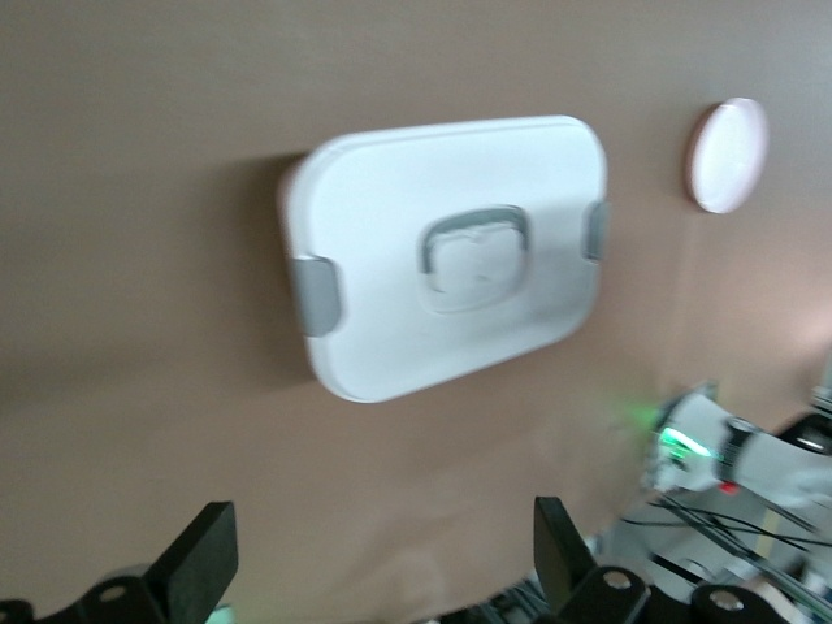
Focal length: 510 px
### Shift needed to aim at the box at x=449, y=254, excluding any forward motion, in centimeters? No need to be exact.
4 centimetres to the right, then 9 centimetres up

### how much further does the gripper need to advance to be level with the box at x=449, y=254
Report lengths in centimeters. No need to be exact.
29 centimetres

